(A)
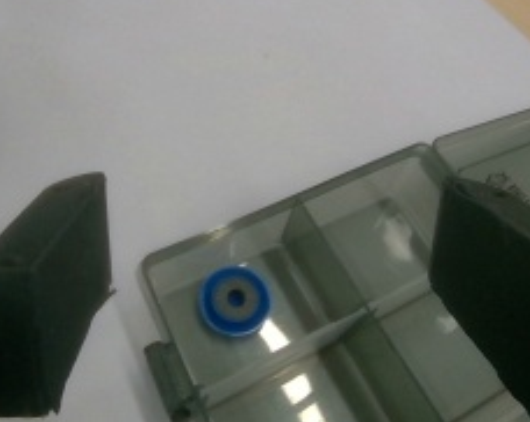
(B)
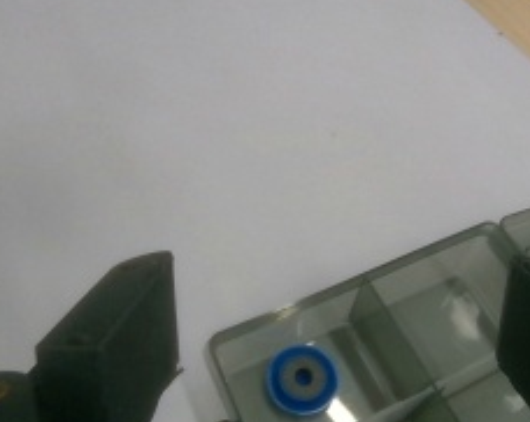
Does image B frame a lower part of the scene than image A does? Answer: no
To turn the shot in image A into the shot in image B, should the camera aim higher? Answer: yes
